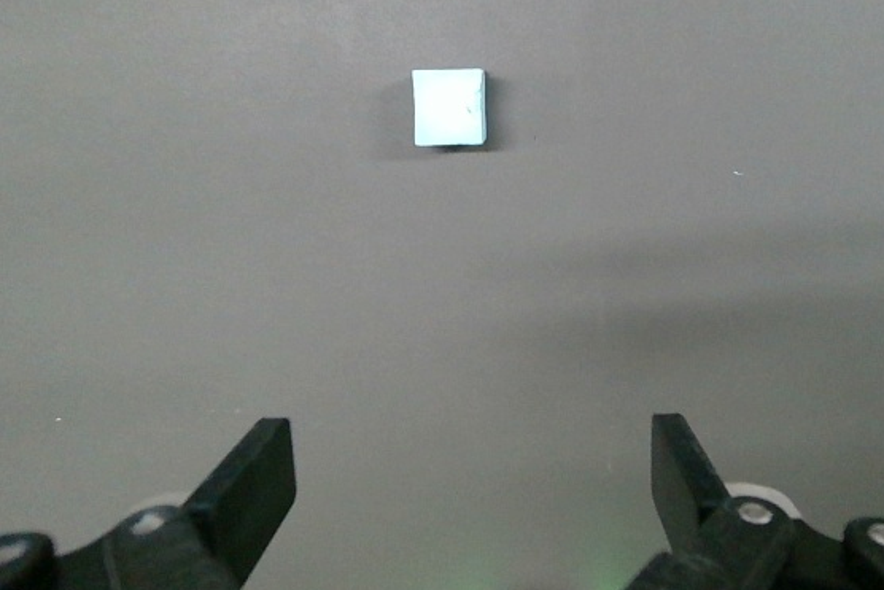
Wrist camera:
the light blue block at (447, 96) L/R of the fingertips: Left.
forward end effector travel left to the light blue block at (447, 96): 0.358 metres.
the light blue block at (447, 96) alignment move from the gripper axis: Left: 0.045 metres / up: 0.136 metres.
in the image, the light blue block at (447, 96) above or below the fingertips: Above.
